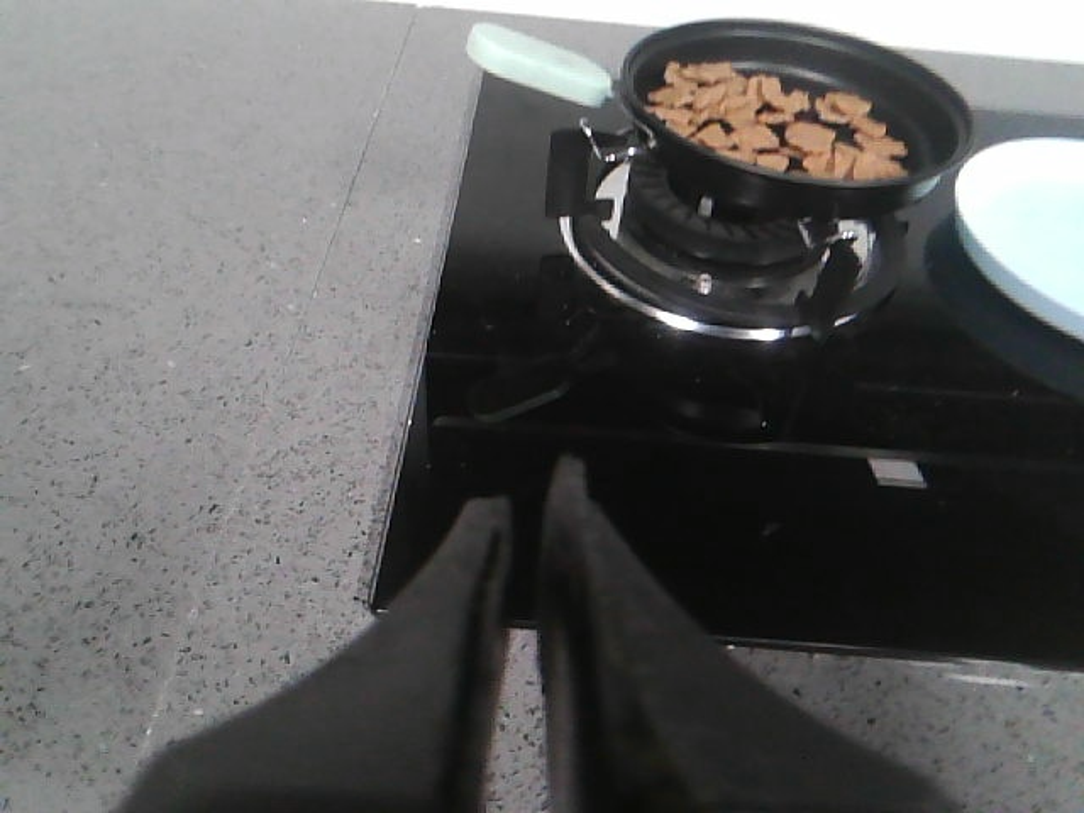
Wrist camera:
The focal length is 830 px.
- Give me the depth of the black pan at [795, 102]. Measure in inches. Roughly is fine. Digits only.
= 17
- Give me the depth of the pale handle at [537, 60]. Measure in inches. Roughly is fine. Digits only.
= 14
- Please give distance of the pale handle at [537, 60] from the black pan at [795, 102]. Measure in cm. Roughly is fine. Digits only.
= 15
